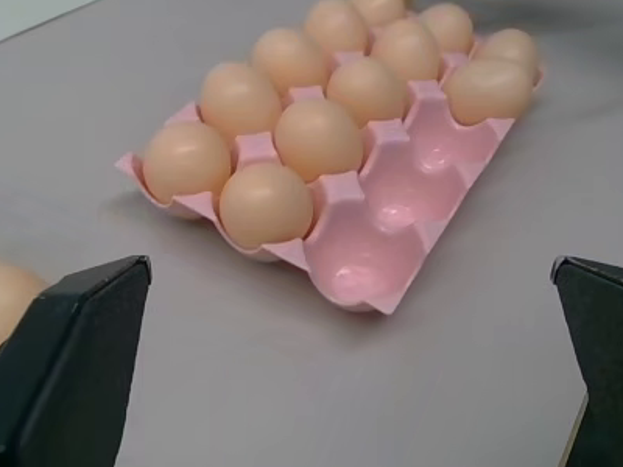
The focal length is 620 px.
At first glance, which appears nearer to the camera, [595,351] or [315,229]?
[595,351]

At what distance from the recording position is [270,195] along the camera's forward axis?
23.8cm

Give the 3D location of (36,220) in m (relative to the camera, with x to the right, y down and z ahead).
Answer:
(-0.122, -0.006, 0.269)

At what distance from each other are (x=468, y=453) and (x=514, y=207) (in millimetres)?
145

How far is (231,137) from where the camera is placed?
0.926ft

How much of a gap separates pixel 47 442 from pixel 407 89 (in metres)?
0.283

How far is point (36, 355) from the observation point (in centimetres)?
6.7

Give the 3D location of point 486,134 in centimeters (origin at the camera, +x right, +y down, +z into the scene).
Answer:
(8.6, -4.9, 30.6)

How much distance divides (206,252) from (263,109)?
72 millimetres

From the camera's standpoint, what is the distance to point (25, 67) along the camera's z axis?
13.68 inches

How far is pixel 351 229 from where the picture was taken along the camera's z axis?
261mm

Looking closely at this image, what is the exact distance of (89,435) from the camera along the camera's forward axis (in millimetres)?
74

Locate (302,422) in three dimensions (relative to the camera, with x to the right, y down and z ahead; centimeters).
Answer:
(-0.3, 6.7, 21.7)

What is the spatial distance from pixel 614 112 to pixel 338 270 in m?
0.239

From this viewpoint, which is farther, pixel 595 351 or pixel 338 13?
pixel 338 13

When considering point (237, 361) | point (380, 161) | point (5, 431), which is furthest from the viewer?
point (380, 161)

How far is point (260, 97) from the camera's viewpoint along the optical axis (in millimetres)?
286

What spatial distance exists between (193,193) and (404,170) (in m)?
0.100

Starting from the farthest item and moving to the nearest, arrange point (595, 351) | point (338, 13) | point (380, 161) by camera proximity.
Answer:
point (338, 13)
point (380, 161)
point (595, 351)

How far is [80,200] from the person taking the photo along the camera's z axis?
28.2 centimetres

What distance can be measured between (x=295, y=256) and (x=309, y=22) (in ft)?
0.556

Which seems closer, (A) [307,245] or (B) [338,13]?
(A) [307,245]

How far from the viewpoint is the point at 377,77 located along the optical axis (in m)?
0.295
